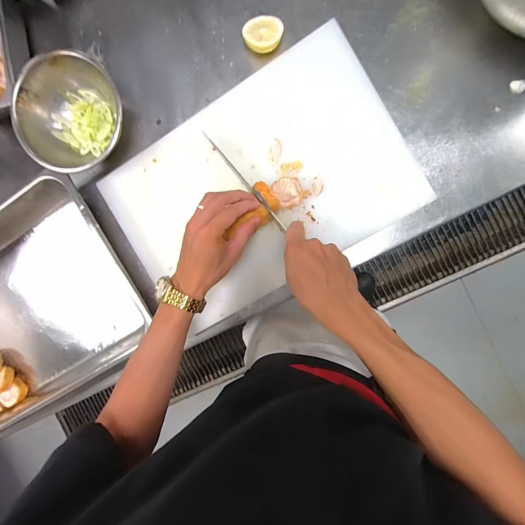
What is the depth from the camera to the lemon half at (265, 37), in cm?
43.7
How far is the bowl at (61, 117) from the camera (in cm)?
45.5
